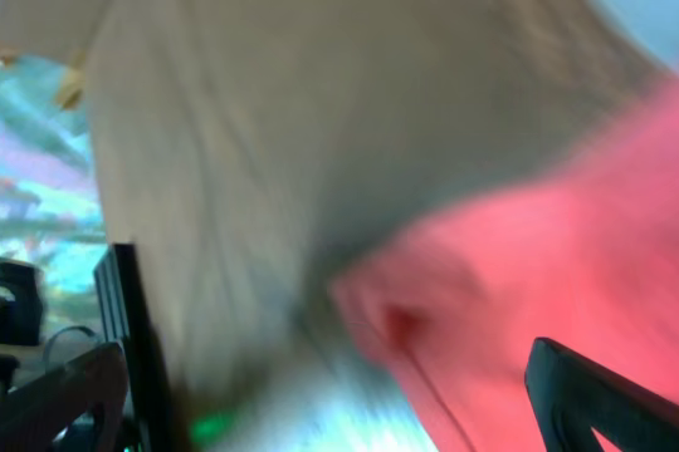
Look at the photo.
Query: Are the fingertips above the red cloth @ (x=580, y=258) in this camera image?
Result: No.
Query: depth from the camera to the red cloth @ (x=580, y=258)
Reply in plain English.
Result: Relative to the camera, the red cloth @ (x=580, y=258) sits at a depth of 16.3 cm.
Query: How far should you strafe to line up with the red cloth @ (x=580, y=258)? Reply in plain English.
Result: The arm's lateral step to align the jaws with the red cloth @ (x=580, y=258) is 10.3 cm to the right.
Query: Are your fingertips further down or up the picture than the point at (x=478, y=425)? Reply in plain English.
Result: The fingertips are further up in the picture.
